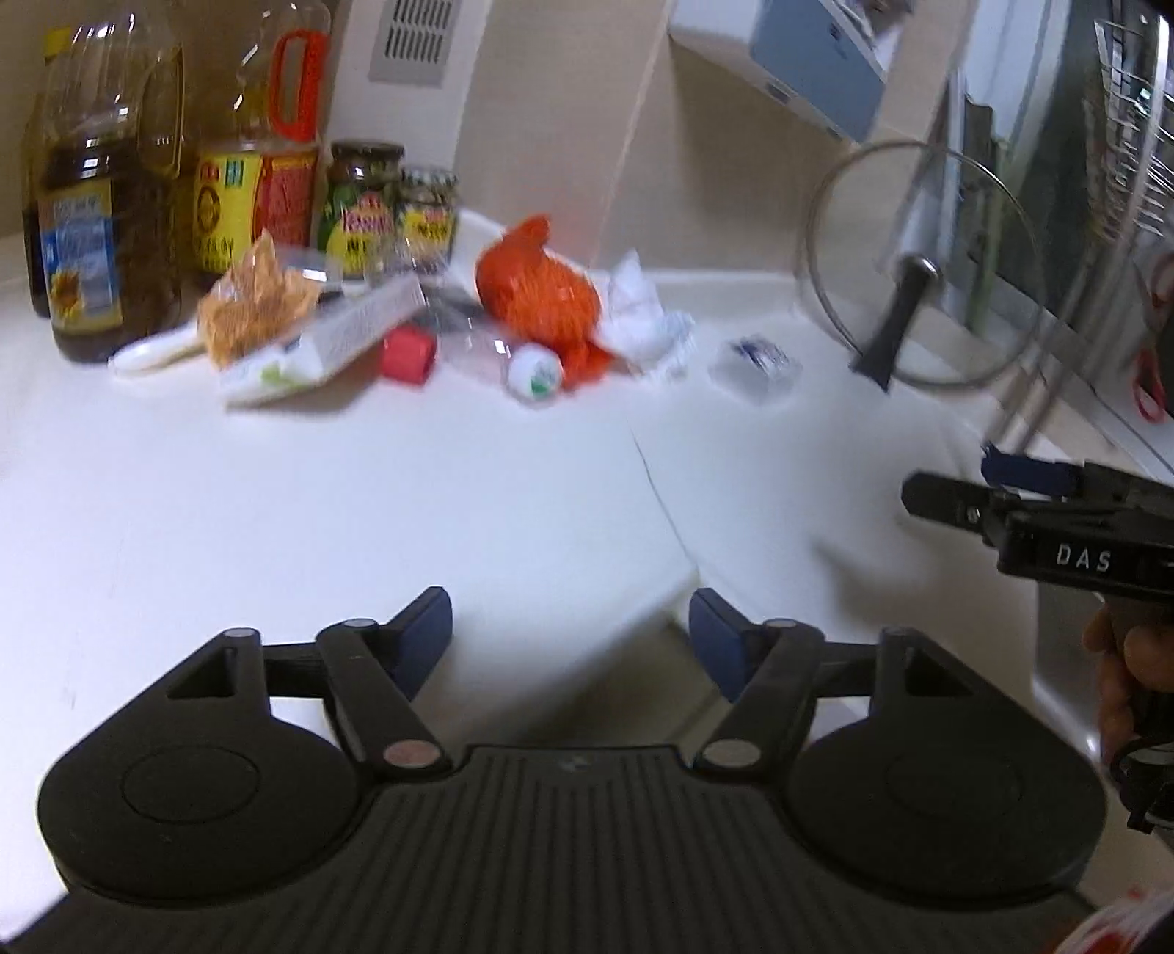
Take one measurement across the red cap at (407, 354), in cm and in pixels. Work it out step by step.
Actual span ≈ 3.6 cm
Opposite edges: (401, 383), (415, 325)
Span in pixels = √((415 − 401)² + (383 − 325)²) = 60 px
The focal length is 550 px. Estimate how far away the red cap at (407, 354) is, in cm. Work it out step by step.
Distance = focal length × actual span ÷ span in pixels = 550 × 3.6 ÷ 60 = 33.0 cm
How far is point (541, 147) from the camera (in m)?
0.412
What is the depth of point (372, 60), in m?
0.369
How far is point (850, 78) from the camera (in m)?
0.359
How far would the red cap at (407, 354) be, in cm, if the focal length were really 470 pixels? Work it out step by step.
Distance = focal length × actual span ÷ span in pixels = 470 × 3.6 ÷ 60 = 28.2 cm
